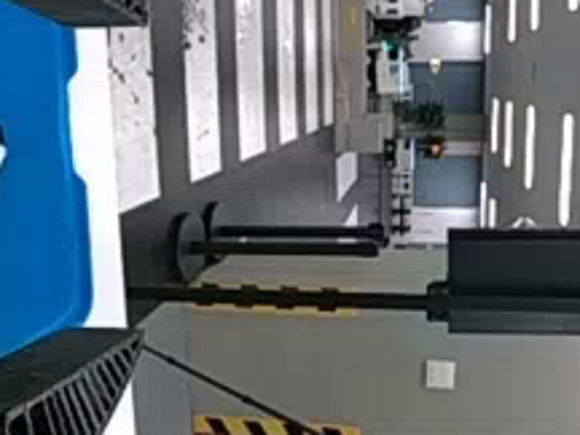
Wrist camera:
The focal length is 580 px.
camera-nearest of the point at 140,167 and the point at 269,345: The point at 140,167.
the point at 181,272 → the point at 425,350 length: 1.14 metres.
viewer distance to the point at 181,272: 2.69 metres.
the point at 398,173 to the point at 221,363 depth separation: 7.39 metres.
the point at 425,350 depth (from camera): 2.56 metres.
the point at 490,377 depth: 2.51 metres.
